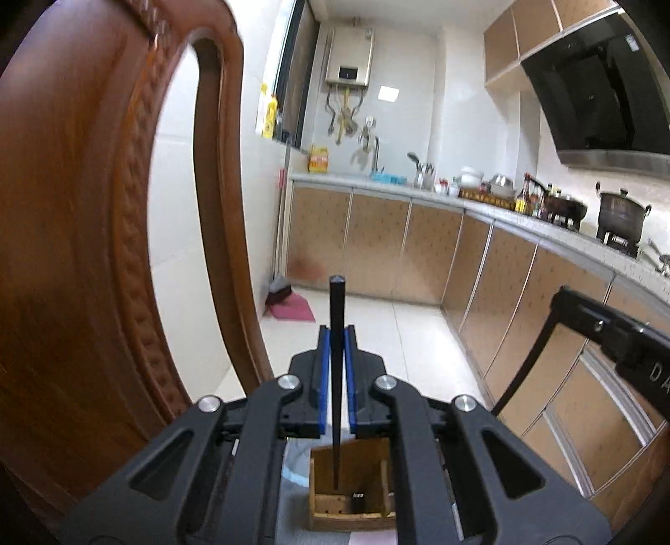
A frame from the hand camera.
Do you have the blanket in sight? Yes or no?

No.

